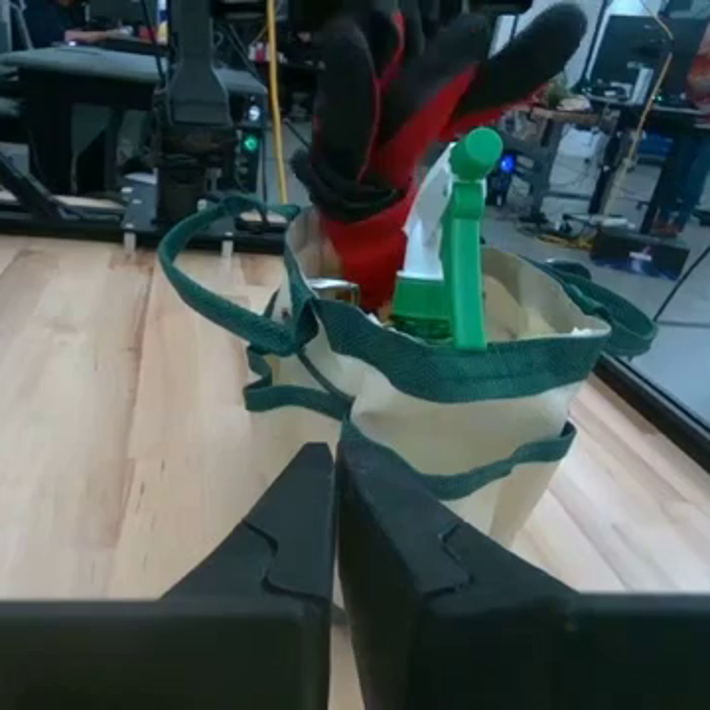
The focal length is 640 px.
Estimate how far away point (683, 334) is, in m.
3.16
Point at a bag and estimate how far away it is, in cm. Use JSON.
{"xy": [462, 411], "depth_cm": 20.8}
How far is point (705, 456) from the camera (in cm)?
44.6
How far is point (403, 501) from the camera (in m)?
0.08
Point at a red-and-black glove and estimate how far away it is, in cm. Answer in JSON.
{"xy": [413, 89], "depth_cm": 24.7}
